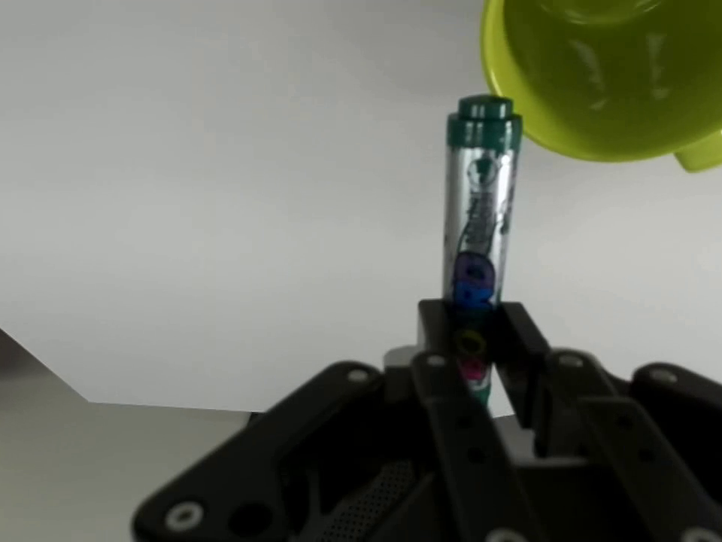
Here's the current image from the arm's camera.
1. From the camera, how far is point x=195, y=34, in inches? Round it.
11 in or so.
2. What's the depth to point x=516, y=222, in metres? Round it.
Maybe 0.34 m.
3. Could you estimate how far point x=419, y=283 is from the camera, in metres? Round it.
0.40 m.
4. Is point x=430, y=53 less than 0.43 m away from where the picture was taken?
Yes.
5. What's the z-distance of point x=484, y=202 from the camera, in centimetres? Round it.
15 cm.
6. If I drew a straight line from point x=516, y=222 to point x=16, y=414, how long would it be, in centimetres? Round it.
Close to 104 cm.
